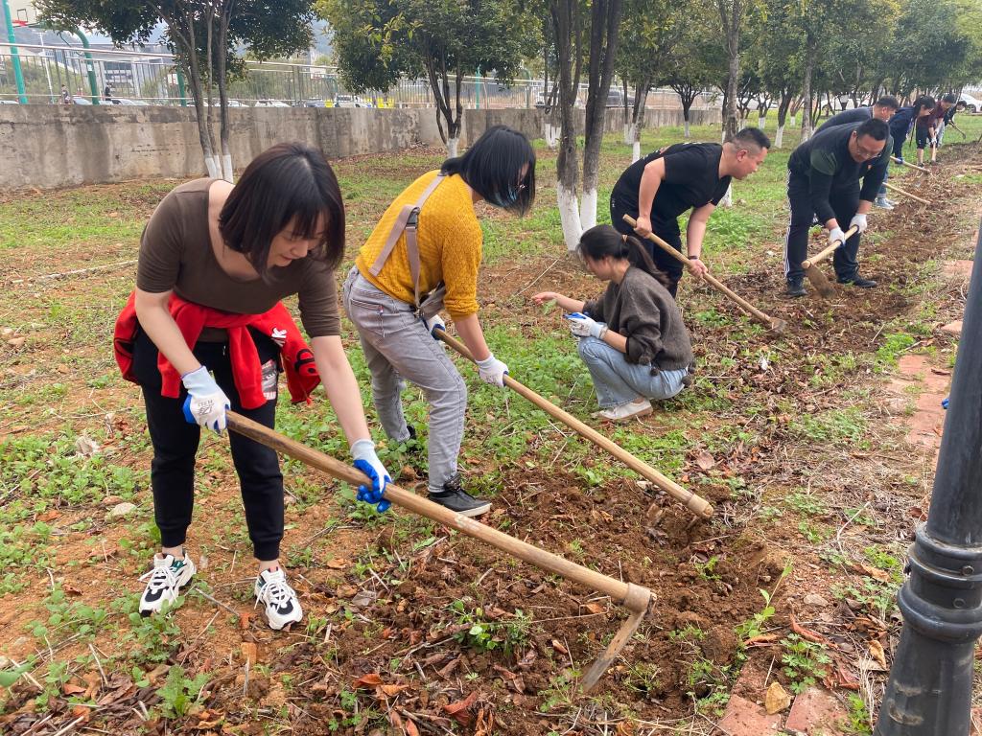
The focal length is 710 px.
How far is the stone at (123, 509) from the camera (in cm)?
330.3
